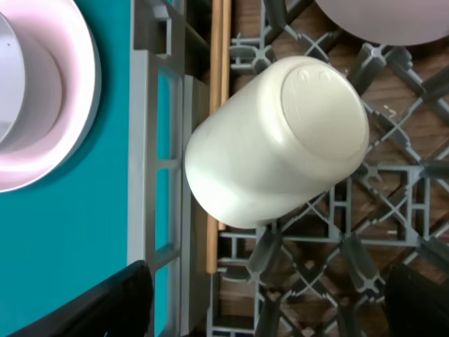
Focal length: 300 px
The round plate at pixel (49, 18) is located 28.7 centimeters from the end effector's fingertips.
